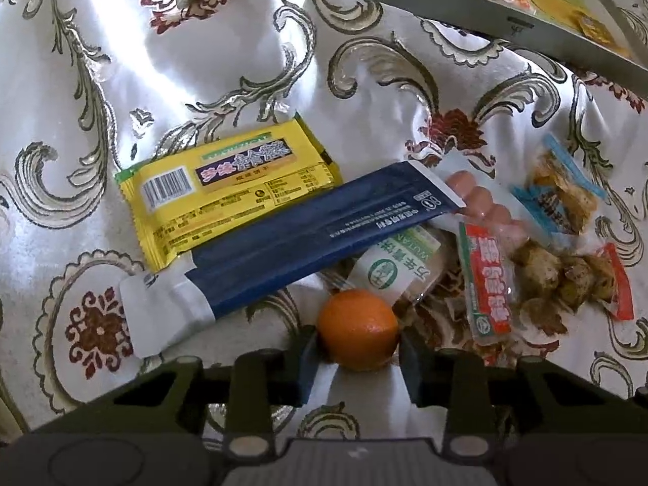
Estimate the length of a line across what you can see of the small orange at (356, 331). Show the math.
Physical size ~ 3.2 cm
Opposite edges: (339, 365), (375, 294)
Apparent size = sqrt((375 - 339)**2 + (365 - 294)**2) = 80 px
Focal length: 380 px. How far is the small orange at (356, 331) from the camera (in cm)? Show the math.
Depth = focal length * physical size / apparent size = 380 * 3.2 / 80 = 15.2 cm
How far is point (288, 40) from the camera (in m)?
0.194
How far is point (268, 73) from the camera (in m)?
0.200
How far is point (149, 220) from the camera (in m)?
0.155
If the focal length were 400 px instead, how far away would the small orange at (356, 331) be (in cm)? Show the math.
Depth = focal length * physical size / apparent size = 400 * 3.2 / 80 = 16.0 cm
